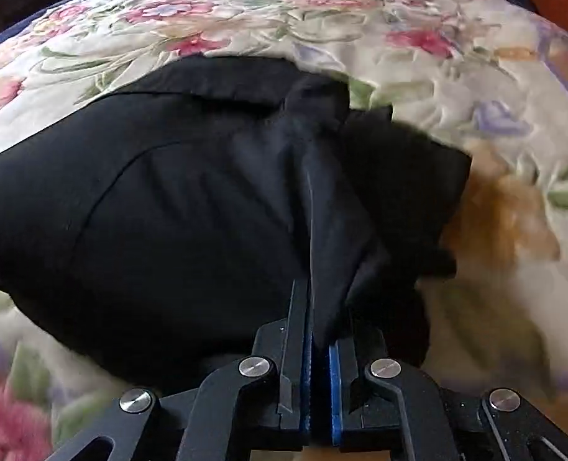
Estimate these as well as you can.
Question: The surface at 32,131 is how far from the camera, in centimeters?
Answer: about 36.2 centimeters

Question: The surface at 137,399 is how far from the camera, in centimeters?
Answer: about 6.9 centimeters

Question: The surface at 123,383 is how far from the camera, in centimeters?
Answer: about 17.0 centimeters

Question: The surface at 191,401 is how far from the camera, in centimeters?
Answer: about 7.3 centimeters

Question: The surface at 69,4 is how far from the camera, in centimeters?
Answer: about 77.0 centimeters

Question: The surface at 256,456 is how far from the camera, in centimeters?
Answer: about 15.5 centimeters

